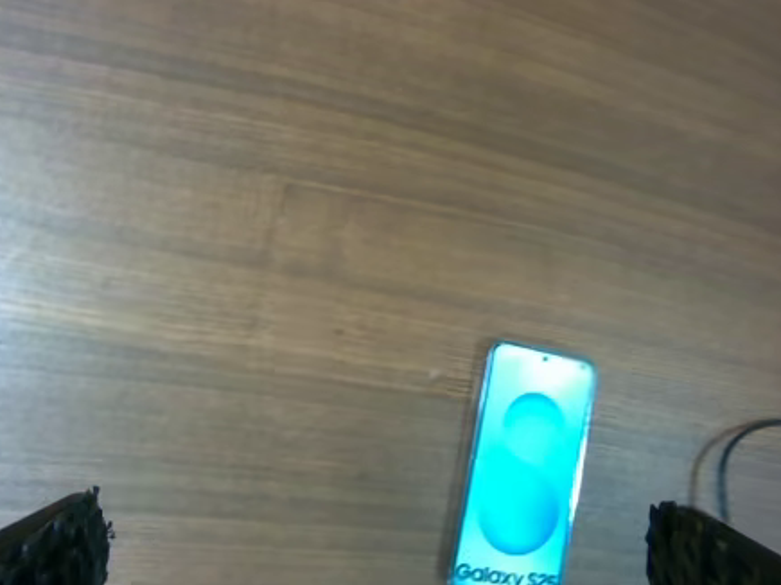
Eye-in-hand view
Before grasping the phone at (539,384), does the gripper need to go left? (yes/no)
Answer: no
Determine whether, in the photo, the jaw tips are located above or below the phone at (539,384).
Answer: below
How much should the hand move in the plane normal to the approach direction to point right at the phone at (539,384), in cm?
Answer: right by 8.9 centimeters, down by 11.3 centimeters
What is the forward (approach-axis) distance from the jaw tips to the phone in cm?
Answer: 22.6 centimeters
